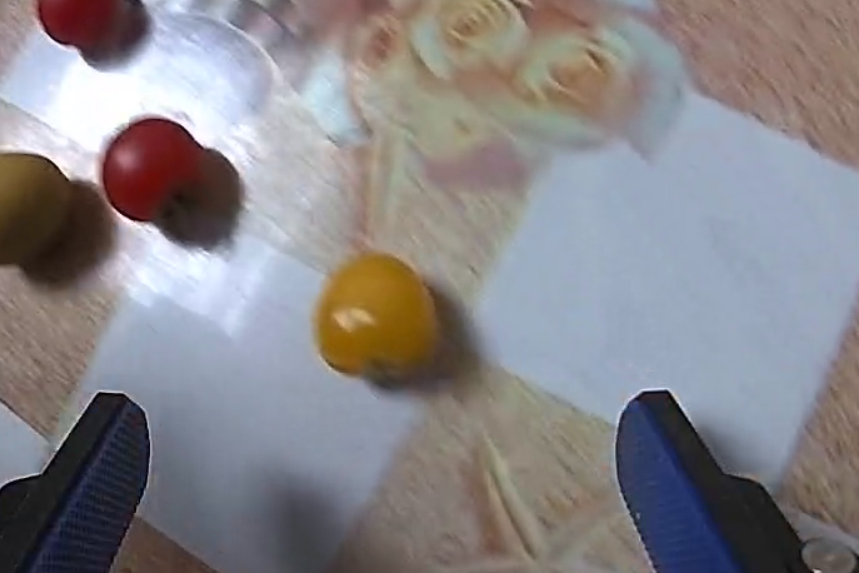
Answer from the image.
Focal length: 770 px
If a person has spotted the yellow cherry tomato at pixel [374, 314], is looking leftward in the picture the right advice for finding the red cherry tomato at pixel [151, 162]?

yes

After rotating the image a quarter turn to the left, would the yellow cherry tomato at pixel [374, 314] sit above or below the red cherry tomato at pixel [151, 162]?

above

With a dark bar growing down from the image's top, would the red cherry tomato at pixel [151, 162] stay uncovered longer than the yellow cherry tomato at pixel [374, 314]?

no

